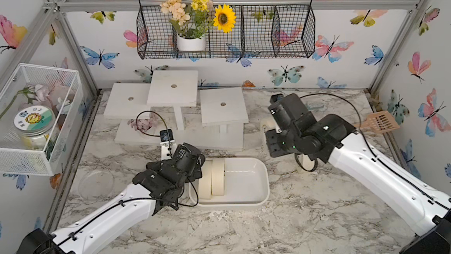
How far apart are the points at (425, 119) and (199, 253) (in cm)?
83.2
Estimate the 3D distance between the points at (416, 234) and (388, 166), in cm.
10.8
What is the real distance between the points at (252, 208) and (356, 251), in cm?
31.4
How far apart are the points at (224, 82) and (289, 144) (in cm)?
68.5
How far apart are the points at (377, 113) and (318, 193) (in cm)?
44.7
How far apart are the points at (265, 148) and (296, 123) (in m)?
0.487
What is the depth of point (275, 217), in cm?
89.5
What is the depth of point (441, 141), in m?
0.884
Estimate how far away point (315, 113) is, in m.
1.156
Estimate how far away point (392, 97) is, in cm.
114.6
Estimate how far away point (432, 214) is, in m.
0.427
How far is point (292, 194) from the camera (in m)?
0.941
